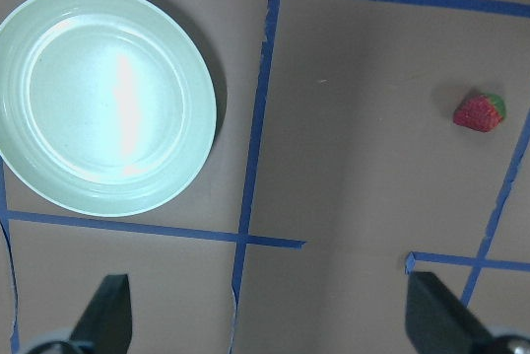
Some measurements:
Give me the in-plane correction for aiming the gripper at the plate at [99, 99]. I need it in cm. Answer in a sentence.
Getting the TCP in line with the plate takes 13.4 cm left and 5.1 cm up.
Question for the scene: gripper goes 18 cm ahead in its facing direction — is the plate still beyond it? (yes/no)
yes
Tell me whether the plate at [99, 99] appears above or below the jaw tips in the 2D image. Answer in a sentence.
The plate at [99, 99] appears above the jaw tips in the 2D image.
